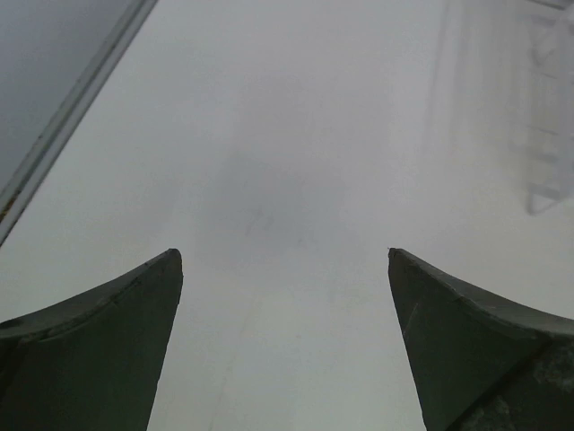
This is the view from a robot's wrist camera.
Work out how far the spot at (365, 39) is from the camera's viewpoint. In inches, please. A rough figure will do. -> It's about 17 in away.
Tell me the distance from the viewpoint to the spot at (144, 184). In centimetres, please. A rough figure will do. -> Close to 33 cm.
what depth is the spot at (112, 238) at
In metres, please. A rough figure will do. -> I'd estimate 0.31 m.
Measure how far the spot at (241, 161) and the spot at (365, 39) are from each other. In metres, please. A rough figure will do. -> Best guess: 0.23 m.
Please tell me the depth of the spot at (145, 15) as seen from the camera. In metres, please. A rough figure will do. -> 0.41 m.
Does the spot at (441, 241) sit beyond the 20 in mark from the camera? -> No.
